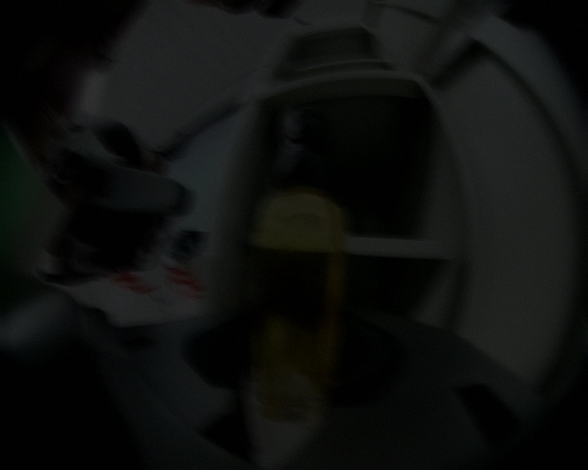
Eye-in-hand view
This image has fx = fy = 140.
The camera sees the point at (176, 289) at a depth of 0.438 meters.
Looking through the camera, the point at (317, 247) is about 0.061 meters away.
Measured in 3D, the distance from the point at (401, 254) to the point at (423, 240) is 0.031 meters.
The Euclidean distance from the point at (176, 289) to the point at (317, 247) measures 0.660 meters.
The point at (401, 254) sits 0.130 meters from the camera.
